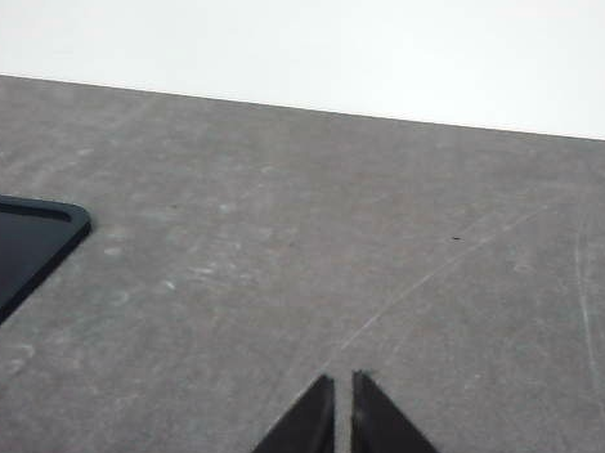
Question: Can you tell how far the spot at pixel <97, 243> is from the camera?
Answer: About 42.0 cm

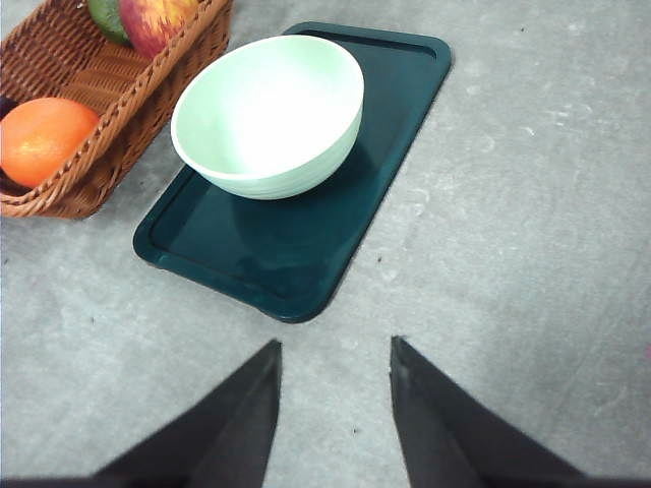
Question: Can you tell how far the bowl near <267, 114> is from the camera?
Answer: About 36.3 cm

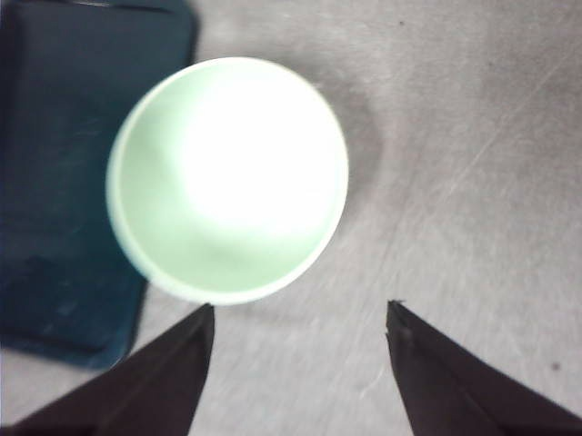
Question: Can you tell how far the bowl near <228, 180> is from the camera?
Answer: About 28.9 cm

